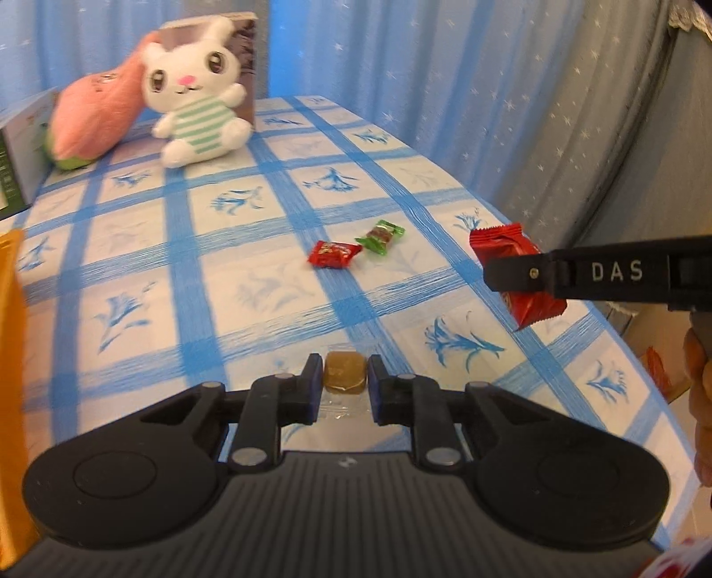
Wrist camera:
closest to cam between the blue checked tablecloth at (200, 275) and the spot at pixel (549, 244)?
The blue checked tablecloth at (200, 275).
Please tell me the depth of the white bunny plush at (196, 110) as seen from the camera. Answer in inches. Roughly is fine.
13 inches.
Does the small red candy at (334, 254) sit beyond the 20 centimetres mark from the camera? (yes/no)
Yes.
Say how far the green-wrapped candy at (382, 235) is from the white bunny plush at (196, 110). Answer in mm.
263 millimetres.
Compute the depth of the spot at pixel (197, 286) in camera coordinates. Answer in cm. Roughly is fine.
24 centimetres.
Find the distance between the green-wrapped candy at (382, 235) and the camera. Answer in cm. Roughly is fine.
30 centimetres.
